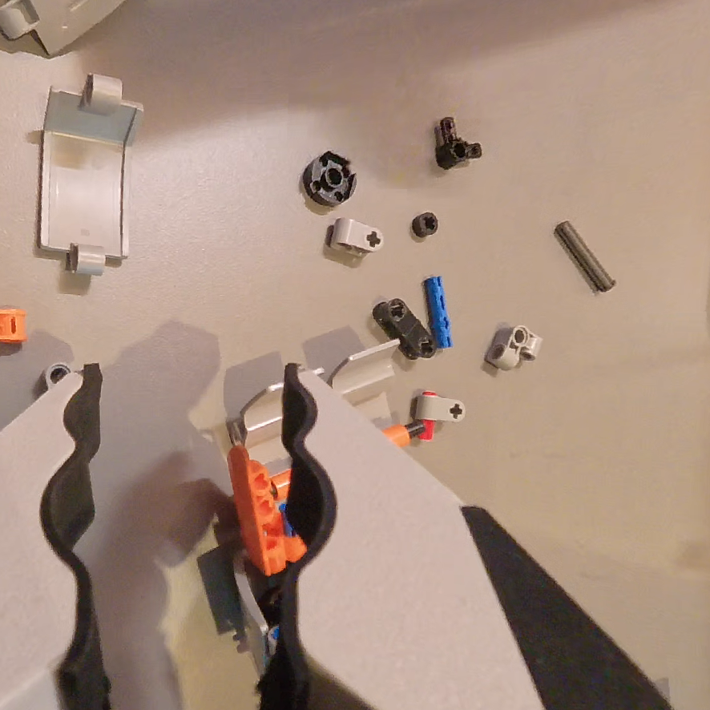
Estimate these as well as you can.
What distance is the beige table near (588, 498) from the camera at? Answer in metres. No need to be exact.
0.27 metres.
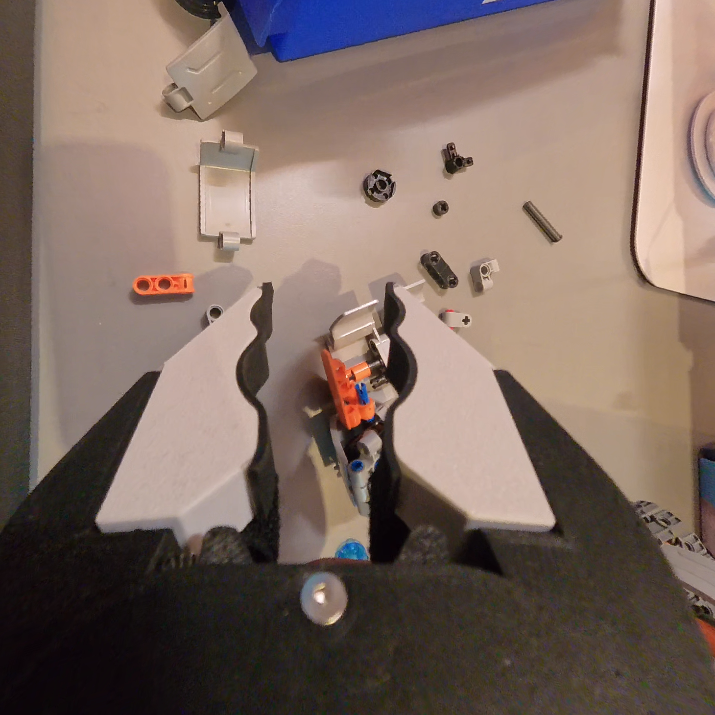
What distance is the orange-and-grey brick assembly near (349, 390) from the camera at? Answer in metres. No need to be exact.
0.17 metres.
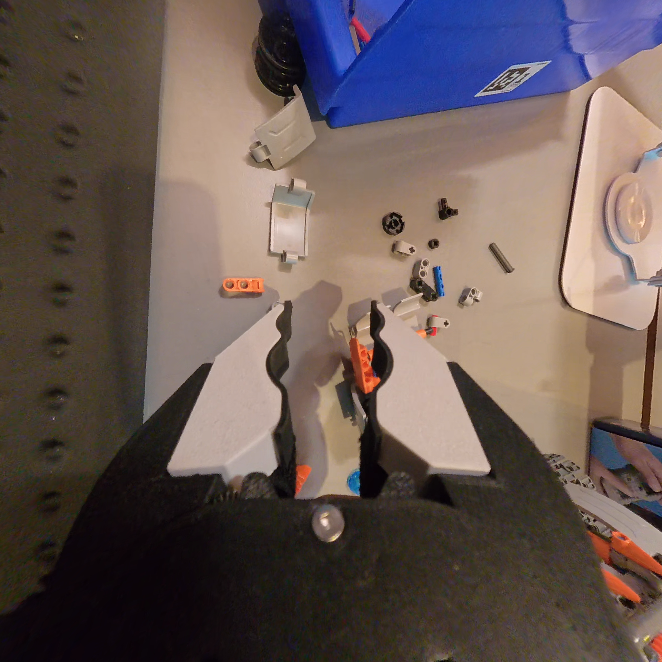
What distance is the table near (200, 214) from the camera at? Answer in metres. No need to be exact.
0.16 metres.
